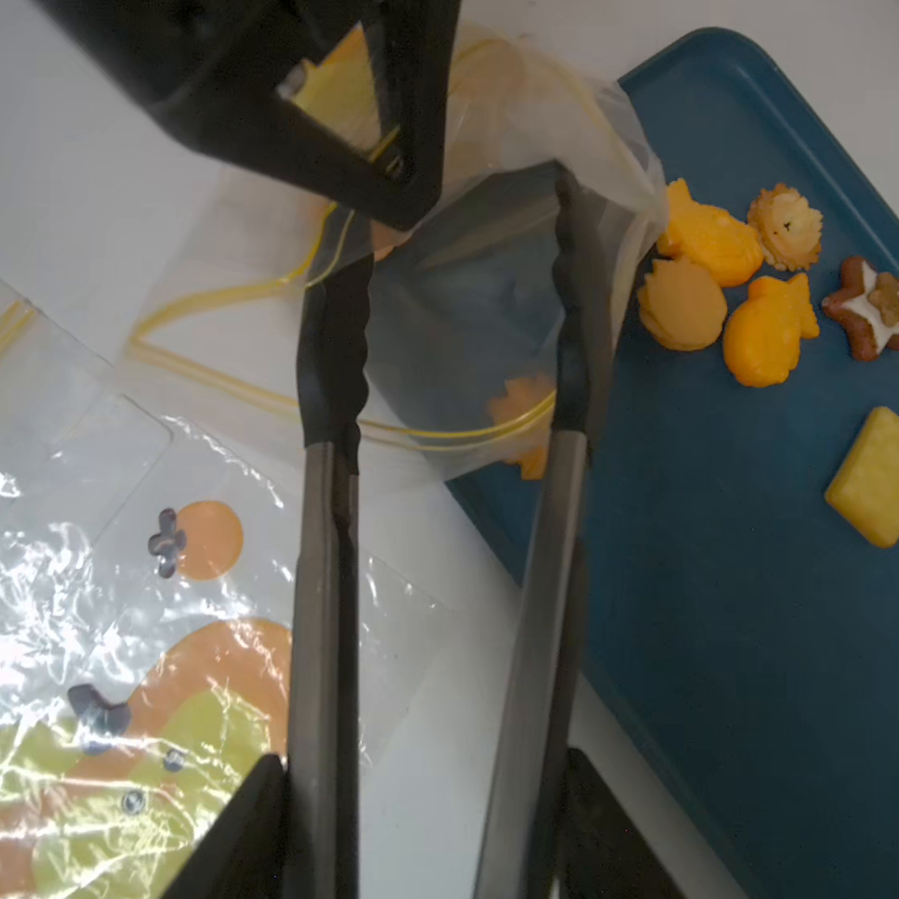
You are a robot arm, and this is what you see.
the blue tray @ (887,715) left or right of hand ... right
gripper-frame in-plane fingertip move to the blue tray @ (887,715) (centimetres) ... 21.3 right and 11.2 down
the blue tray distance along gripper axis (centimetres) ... 11.3
